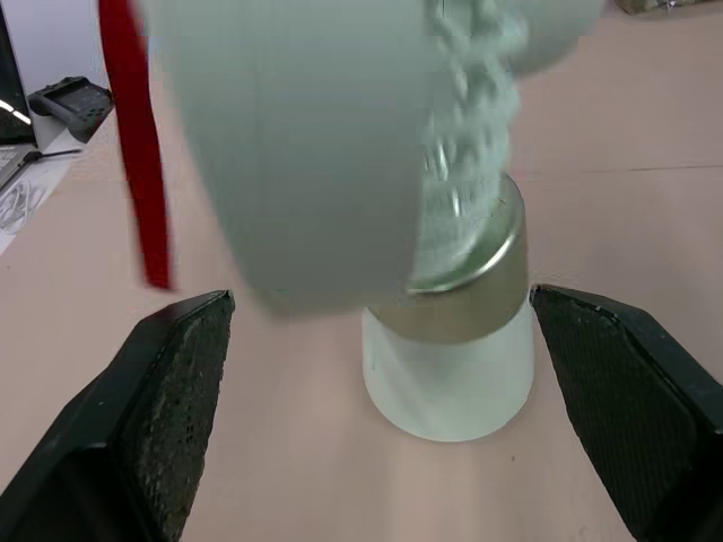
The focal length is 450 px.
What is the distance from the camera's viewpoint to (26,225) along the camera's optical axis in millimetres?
329

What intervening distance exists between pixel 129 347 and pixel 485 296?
98 millimetres

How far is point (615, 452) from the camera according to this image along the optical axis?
73 mm

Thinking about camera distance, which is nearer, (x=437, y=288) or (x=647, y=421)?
(x=647, y=421)

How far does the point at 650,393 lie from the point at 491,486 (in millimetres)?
128

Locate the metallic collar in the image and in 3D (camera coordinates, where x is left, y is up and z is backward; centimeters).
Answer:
[481, 271], at (-3.4, 0.0, -12.7)

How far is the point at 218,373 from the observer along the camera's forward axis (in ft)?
0.301

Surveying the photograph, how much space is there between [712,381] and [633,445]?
0.051 feet

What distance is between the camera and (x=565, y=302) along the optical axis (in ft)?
0.287

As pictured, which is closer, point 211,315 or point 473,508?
point 211,315

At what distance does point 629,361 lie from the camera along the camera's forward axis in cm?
6.9

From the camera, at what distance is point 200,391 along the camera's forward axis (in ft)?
0.261

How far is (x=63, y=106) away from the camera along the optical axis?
61.7cm

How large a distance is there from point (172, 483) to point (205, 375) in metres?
0.020

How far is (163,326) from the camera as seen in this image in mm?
73

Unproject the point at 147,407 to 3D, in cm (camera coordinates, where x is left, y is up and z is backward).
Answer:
(2.9, -1.9, -6.0)

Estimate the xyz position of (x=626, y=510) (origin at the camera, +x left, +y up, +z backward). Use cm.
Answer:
(-4.2, -3.9, -7.0)

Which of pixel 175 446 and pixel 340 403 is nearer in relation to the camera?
pixel 175 446
